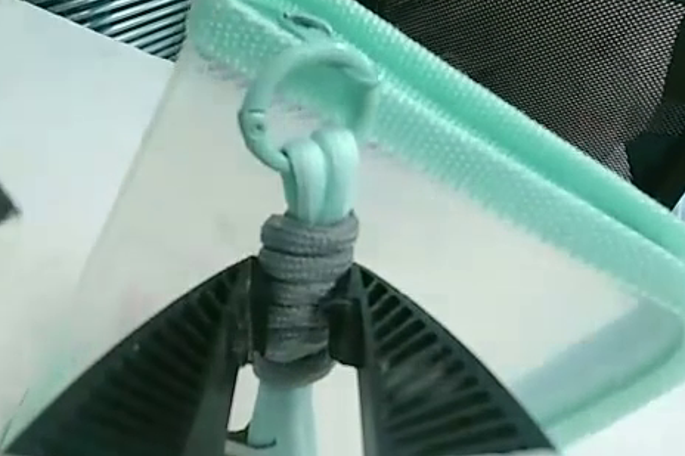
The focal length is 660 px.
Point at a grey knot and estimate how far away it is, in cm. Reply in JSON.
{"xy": [301, 257], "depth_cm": 13.6}
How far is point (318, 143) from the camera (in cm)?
13.9
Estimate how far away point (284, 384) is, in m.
0.141
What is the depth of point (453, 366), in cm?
10.5
